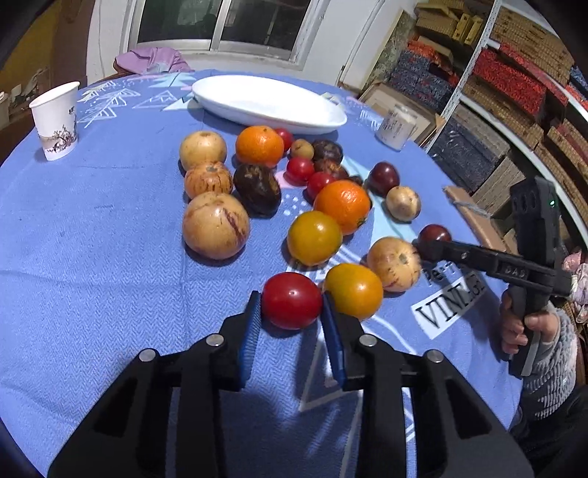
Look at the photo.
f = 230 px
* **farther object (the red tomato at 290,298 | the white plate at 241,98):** white plate
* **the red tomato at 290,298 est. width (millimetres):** 31
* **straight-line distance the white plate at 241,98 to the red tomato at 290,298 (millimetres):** 368
